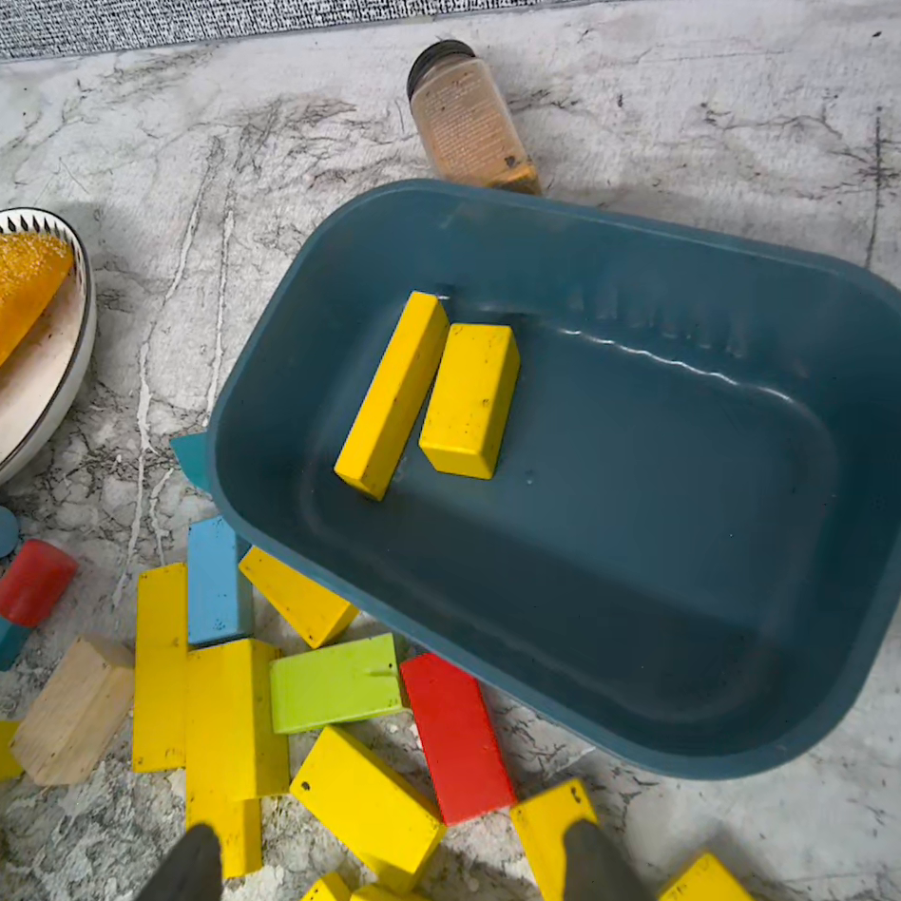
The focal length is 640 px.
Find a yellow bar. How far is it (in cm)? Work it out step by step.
Location: (411, 357)
Endpoints: (356, 488), (437, 300)
Span in the image = √((437 − 356)² + (488 − 300)²) = 205 px
True span ≈ 9.1 cm
Distance from the camera = focal length × true span / span in the image = 640 × 9.1 / 205 = 28.4 cm
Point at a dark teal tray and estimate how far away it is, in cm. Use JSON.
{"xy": [664, 579], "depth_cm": 25.4}
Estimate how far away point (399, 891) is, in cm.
24.2
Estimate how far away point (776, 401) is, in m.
0.26
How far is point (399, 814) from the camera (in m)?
0.25
